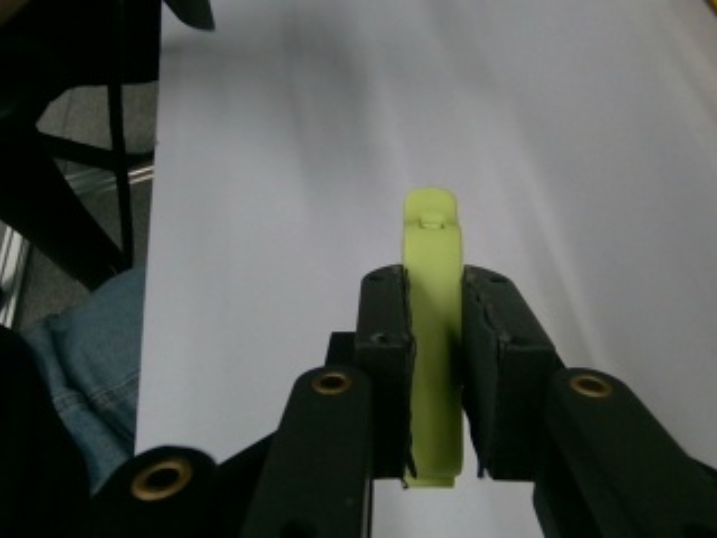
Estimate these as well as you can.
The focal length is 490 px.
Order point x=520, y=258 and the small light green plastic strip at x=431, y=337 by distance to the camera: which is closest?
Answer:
The small light green plastic strip at x=431, y=337.
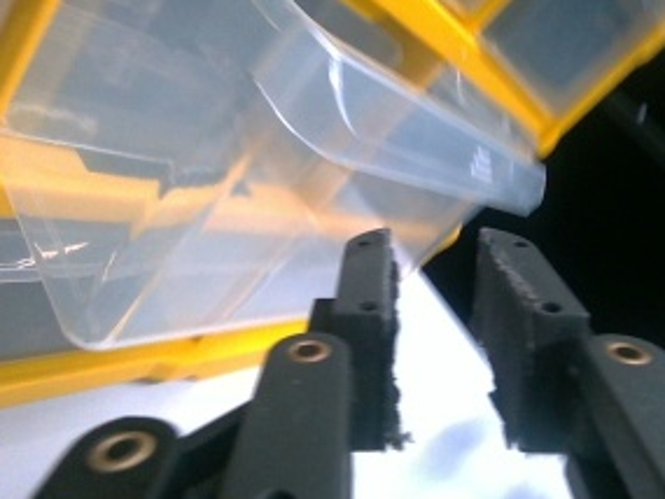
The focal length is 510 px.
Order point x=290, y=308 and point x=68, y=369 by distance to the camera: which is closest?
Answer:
Point x=68, y=369.
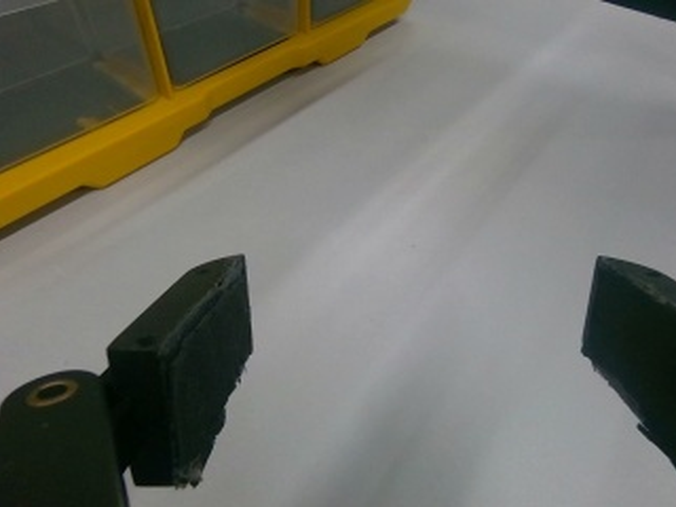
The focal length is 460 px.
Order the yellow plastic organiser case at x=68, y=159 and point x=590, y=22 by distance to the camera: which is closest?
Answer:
The yellow plastic organiser case at x=68, y=159.
